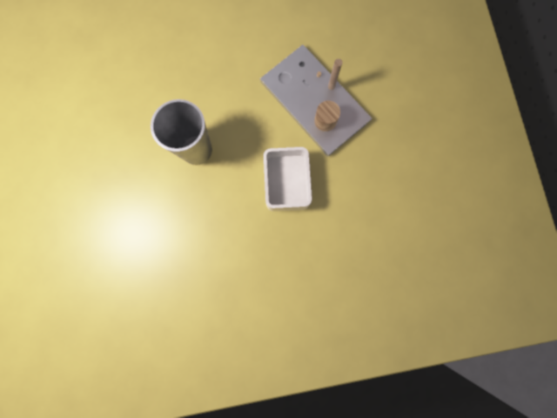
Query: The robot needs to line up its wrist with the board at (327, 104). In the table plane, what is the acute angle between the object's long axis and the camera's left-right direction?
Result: 50°
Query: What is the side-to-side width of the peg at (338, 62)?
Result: 11 millimeters
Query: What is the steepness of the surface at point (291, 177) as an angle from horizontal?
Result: 0°
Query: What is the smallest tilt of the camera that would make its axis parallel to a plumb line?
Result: 8°
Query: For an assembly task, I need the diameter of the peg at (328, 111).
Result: 35 millimeters
